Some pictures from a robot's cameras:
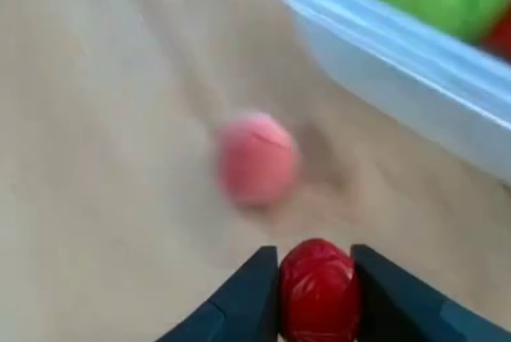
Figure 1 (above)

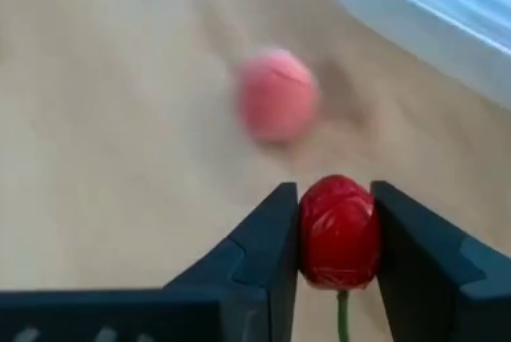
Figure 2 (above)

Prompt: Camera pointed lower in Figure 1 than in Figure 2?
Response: no

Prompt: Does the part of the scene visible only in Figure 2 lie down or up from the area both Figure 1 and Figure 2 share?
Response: down

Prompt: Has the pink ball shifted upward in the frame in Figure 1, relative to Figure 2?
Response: no

